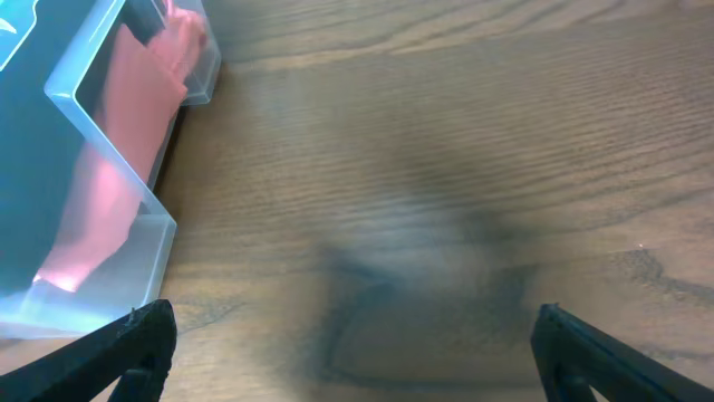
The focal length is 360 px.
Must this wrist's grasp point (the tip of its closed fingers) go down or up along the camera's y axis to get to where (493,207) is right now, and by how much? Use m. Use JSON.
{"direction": "up", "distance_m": 0.031}

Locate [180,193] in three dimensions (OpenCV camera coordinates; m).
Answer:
(-0.114, -0.004, 0.237)

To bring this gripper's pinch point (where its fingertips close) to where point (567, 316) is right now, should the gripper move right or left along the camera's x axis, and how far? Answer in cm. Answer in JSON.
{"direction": "right", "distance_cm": 4.9}

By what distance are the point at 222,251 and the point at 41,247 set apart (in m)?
0.08

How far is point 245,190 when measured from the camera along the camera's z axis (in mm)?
232

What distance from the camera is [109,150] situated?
0.565 ft

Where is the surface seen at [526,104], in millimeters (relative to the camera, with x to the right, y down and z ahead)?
(115, -63, 240)

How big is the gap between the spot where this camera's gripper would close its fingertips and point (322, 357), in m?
0.09

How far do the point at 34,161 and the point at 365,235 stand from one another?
0.496ft

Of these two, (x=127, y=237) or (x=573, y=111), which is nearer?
(x=127, y=237)

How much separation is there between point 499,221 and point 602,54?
160 millimetres

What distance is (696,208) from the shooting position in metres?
0.19

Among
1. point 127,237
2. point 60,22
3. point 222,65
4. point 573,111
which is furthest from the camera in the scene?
point 222,65

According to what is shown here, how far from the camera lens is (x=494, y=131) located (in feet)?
0.76

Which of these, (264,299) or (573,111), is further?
(573,111)

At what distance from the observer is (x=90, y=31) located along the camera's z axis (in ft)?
0.54

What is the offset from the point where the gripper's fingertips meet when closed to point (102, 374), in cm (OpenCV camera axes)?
(-4.8, -0.1, -2.6)

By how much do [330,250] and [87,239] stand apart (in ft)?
0.39

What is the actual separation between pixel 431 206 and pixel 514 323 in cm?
7.5

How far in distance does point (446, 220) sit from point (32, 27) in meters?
0.20

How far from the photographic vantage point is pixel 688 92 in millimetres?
229

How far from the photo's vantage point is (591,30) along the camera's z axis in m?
0.27

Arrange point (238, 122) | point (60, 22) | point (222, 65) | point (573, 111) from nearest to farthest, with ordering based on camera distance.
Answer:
point (60, 22)
point (573, 111)
point (238, 122)
point (222, 65)

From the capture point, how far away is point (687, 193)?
7.69 inches

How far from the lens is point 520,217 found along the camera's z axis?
0.20m

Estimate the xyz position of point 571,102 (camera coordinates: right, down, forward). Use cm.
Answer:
(14.3, -6.4, 23.6)

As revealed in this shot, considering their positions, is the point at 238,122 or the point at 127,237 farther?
the point at 238,122
